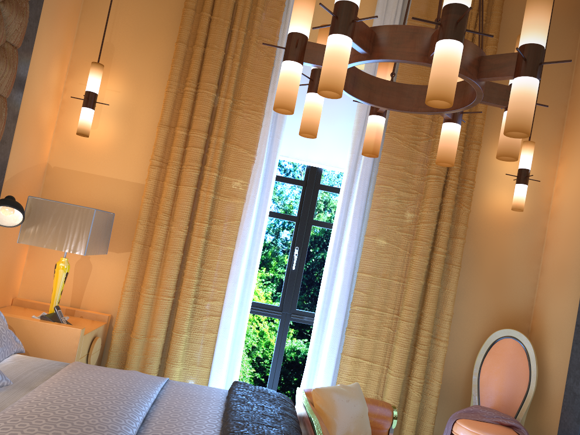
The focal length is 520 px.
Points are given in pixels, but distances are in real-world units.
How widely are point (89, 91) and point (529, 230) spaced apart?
3513 millimetres

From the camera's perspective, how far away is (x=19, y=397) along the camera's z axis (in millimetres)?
2278

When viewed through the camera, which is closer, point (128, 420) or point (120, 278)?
point (128, 420)

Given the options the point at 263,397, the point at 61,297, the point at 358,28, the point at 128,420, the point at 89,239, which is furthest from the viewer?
the point at 61,297

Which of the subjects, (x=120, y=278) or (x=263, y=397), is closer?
(x=263, y=397)

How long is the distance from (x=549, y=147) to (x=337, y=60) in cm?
311

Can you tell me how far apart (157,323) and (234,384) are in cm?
97

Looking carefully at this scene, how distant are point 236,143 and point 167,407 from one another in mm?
2014

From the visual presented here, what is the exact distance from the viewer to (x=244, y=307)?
12.6 ft

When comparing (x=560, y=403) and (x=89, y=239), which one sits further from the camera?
(x=560, y=403)

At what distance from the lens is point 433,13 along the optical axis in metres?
4.03

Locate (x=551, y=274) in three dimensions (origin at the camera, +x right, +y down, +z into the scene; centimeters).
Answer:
(200, 43, 398)

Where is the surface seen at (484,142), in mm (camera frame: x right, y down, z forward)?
(1548, -596, 4158)

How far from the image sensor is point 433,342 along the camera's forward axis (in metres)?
3.89

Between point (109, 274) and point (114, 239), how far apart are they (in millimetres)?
269

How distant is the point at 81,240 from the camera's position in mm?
3195

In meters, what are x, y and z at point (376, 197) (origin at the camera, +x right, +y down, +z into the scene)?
(0.65, -0.15, 3.91)

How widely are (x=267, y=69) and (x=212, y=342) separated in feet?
6.75

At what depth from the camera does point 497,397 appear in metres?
3.77

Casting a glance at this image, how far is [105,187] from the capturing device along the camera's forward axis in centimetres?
390

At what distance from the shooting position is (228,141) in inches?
151

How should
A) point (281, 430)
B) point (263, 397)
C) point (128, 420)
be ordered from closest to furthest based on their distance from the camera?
point (128, 420) → point (281, 430) → point (263, 397)

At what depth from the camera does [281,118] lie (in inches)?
155
